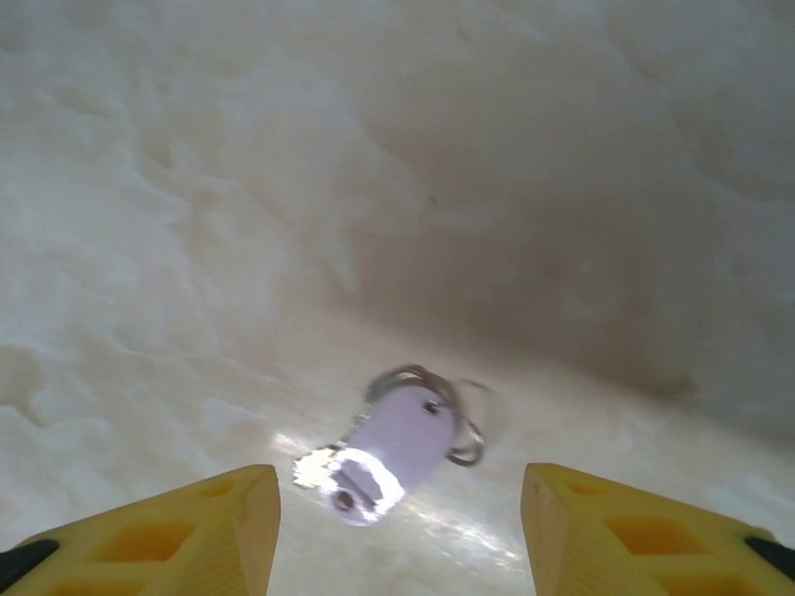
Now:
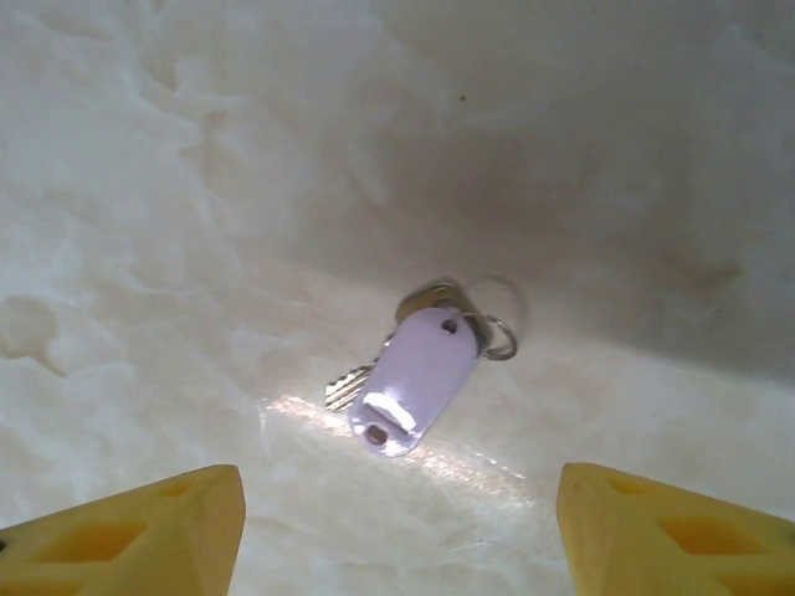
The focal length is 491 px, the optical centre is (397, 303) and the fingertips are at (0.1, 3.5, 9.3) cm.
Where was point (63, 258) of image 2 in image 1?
[54, 314]
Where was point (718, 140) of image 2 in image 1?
[672, 260]
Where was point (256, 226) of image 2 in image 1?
[235, 301]
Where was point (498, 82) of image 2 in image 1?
[467, 189]
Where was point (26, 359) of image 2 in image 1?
[8, 407]
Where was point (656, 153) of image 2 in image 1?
[614, 267]
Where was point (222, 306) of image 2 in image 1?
[198, 374]
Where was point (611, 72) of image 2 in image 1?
[572, 188]
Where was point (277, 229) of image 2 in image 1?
[254, 305]
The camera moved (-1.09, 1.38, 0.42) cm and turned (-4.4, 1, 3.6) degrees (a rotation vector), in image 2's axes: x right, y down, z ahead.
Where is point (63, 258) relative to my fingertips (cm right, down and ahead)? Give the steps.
In image 1: (54, 314)
Lens distortion: small
Without the rotation = (54, 314) rotated by (4.4, -1, -3.6) degrees = (41, 298)
Disparity in y = 298 - 258 = 40 px
Pixels from centre = 298 - 303 = -5 px
Depth = (focal length * move down - pixels from centre * move ahead) / disparity = (491 * 1.38 - (-5) * 0.42) / 40 = (677.58 - (-2.1)) / 40 = 679.68 / 40 = 17.0 cm
Right of the camera = (x - centre x) * depth / focal length = (63 - 397) * 17.0 / 491 = -11.6 cm
Down from the camera = (y - centre y) * depth / focal length = (258 - 303) * 17.0 / 491 = -1.6 cm
Offset = (right, down, depth) - fingertips = (-11.6, -1.6, 17.0) - (0.1, 3.5, 9.3) = (-11.7, -5.1, 7.7) cm
Between the fingers? no
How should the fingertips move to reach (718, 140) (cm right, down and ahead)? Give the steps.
In image 1: (672, 260)
Lens distortion: small
Without the rotation = (672, 260) rotated by (4.4, -1, -3.6) degrees = (659, 205)
Disparity in y = 205 - 140 = 65 px
Pixels from centre = 205 - 303 = -98 px
Depth = (focal length * move down - pixels from centre * move ahead) / disparity = (491 * 1.38 - (-98) * 0.42) / 65 = (677.58 - (-41.16)) / 65 = 718.74 / 65 = 11.1 cm
Right of the camera = (x - centre x) * depth / focal length = (718 - 397) * 11.1 / 491 = 7.3 cm
Down from the camera = (y - centre y) * depth / focal length = (140 - 303) * 11.1 / 491 = -3.7 cm
Offset = (right, down, depth) - fingertips = (7.3, -3.7, 11.1) - (0.1, 3.5, 9.3) = (7.2, -7.2, 1.8) cm
Between the fingers? no
